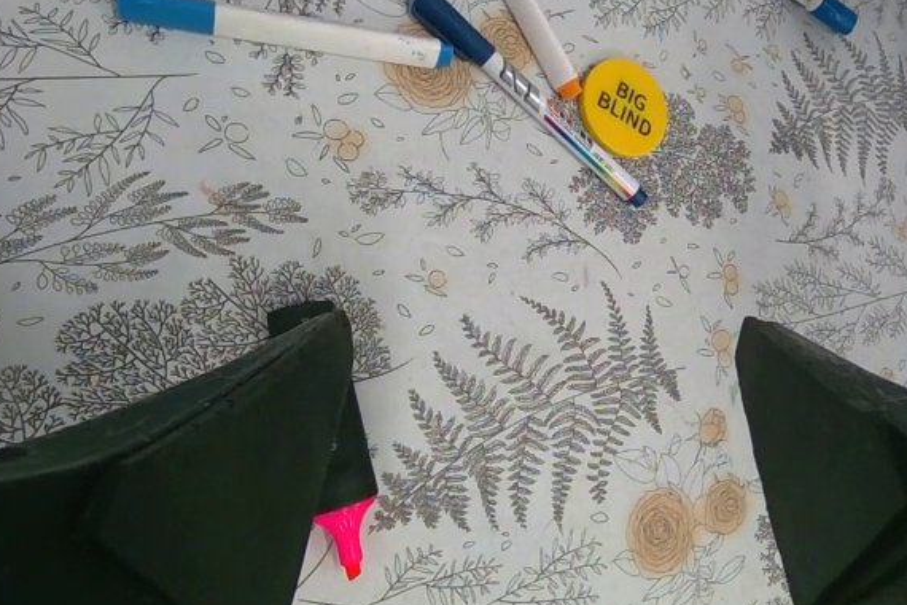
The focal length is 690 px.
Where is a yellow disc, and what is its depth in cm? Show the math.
Position in the image: (622, 104)
Endpoints: (589, 72), (660, 143)
Apparent size = sqrt((660 - 589)**2 + (143 - 72)**2) = 100 px
True size ~ 5.0 cm
Depth = focal length * true size / apparent size = 690 * 5.0 / 100 = 34.5 cm
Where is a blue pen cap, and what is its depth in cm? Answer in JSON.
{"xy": [435, 13], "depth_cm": 29.0}
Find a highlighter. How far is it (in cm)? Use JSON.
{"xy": [346, 499], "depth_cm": 23.8}
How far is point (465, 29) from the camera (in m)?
0.29
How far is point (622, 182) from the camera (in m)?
0.33
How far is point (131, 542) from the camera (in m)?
0.07
